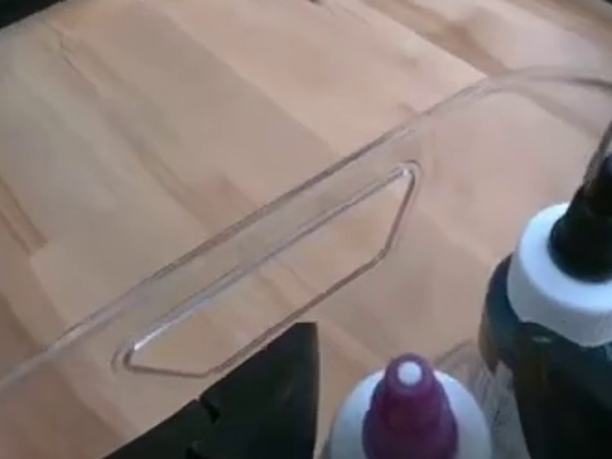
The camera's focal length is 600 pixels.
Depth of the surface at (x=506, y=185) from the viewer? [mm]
252 millimetres

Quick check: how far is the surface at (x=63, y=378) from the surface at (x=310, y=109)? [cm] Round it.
16 centimetres

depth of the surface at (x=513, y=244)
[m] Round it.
0.23 metres

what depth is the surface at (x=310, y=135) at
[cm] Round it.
28 centimetres

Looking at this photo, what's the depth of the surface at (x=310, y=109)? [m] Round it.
0.30 metres

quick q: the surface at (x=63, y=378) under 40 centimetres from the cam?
Yes

